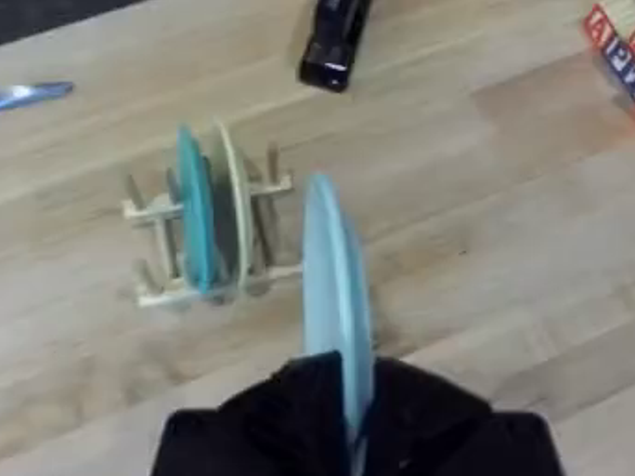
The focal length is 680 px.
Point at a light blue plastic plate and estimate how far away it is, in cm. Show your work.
Position in the image: (194, 171)
Edges: (190, 132), (202, 293)
Size in pixels = √((202 − 190)² + (293 − 132)²) = 161 px
True size ≈ 10.1 cm
Depth = focal length × true size / size in pixels = 680 × 10.1 / 161 = 42.7 cm
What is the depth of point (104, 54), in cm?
55.2
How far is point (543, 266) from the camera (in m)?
0.54
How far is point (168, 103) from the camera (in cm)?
54.6
